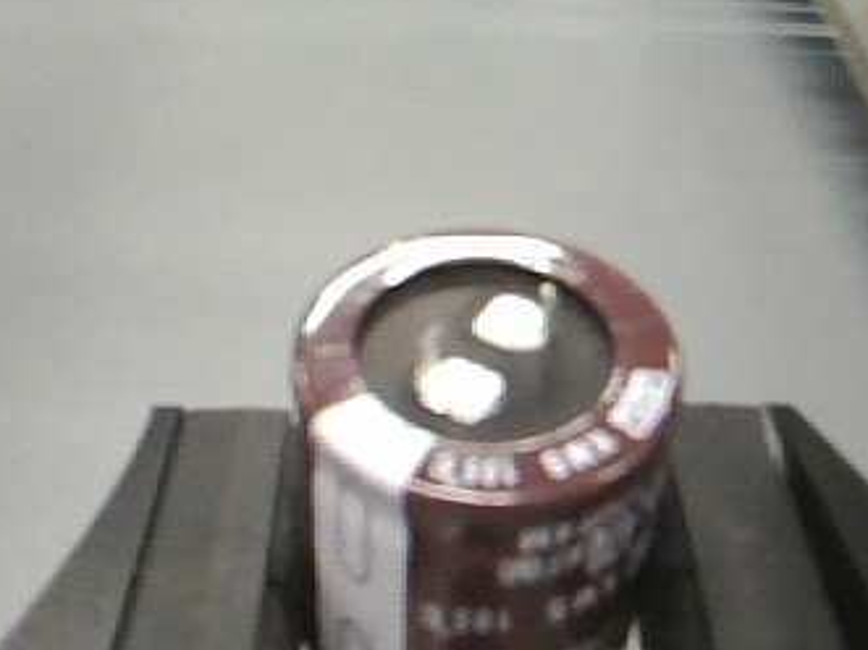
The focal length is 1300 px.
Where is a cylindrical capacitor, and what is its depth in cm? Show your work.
Position in the image: (486, 376)
Endpoints: (313, 520), (651, 520)
Size in the image = 651 − 313 = 338 px
True size ≈ 2.9 cm
Depth = focal length × true size / size in the image = 1300 × 2.9 / 338 = 11.2 cm
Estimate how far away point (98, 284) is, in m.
1.65
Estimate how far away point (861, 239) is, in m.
1.84
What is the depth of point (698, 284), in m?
1.74
